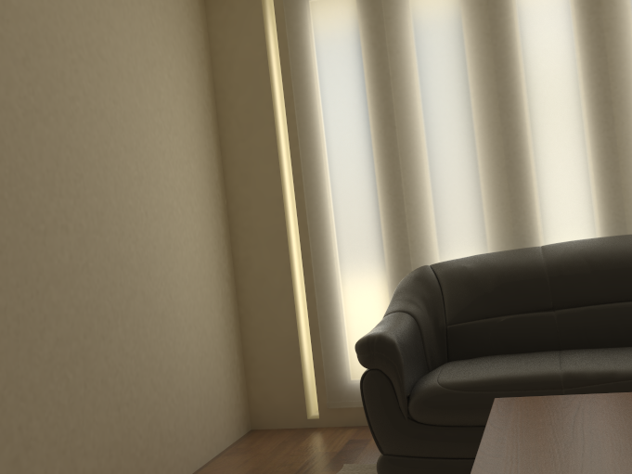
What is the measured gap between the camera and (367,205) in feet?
14.8

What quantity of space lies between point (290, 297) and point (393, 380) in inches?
52.5

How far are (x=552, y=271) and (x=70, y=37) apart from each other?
2389mm

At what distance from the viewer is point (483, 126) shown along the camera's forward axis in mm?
4322

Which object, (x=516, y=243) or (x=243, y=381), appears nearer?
(x=516, y=243)

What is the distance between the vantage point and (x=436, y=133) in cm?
439

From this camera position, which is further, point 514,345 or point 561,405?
point 514,345

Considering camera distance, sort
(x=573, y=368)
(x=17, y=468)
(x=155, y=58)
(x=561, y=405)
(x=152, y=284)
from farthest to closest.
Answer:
(x=155, y=58) > (x=152, y=284) > (x=573, y=368) > (x=17, y=468) > (x=561, y=405)

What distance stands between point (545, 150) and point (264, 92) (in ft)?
5.18

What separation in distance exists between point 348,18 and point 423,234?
1255mm

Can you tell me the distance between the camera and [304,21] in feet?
15.0

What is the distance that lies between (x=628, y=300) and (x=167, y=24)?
2642 millimetres

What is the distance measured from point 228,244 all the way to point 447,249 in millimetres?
1254

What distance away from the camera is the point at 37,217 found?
3022 millimetres

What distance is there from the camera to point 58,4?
10.8 feet

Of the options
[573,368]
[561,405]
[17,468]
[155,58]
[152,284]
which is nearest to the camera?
[561,405]

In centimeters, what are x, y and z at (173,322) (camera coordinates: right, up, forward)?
(-69, -41, 398)

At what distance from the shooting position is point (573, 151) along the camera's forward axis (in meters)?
4.20

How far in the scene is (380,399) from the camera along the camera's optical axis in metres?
3.48

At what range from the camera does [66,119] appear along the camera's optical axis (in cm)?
326

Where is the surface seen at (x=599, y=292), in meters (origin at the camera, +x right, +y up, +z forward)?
(1.30, -0.25, 3.79)

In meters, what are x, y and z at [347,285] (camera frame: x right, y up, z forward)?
(0.17, -0.27, 4.57)

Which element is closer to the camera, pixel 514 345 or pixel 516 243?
pixel 514 345
